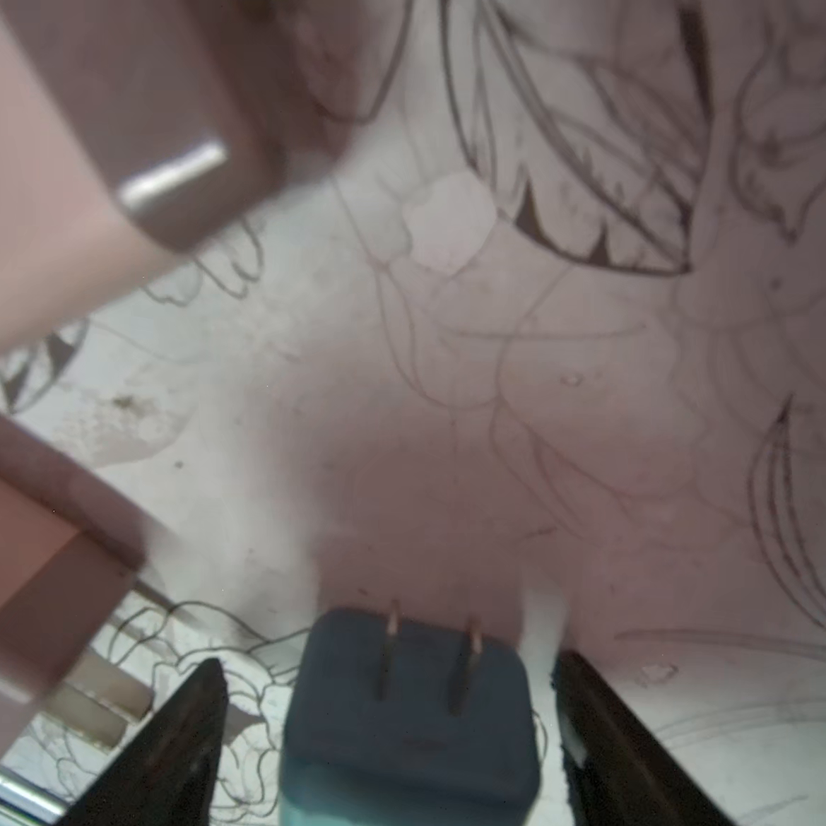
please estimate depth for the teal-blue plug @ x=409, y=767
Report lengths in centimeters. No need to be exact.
About 7 centimeters.
